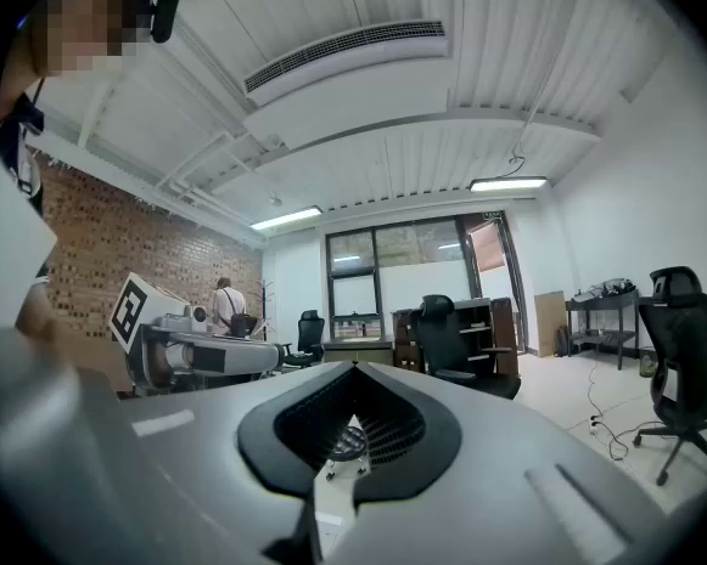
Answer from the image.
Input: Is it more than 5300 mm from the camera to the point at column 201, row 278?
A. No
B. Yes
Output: A
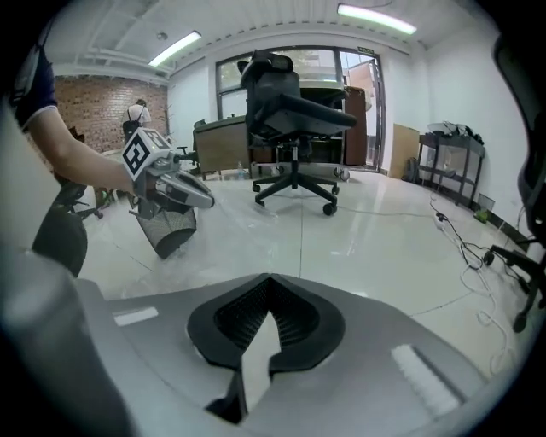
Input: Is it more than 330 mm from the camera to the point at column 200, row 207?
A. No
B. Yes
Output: A
